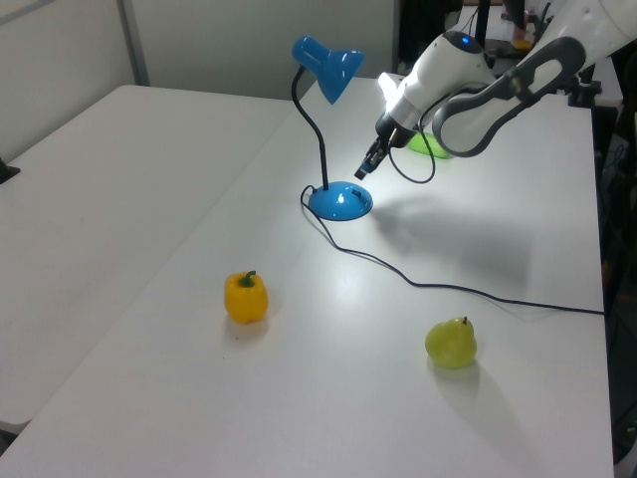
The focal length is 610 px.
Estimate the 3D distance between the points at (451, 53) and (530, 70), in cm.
14.6
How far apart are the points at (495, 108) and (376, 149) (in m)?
0.275
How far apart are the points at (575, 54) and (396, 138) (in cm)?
35.5
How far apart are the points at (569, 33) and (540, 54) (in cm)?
4.8
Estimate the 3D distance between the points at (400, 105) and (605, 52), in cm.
34.2
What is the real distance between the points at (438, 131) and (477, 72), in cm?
12.7
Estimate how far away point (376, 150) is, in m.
1.175
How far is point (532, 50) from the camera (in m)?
0.919
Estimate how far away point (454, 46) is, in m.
1.005
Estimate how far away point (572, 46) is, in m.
0.883
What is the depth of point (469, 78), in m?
1.040
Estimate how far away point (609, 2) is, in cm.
86.0
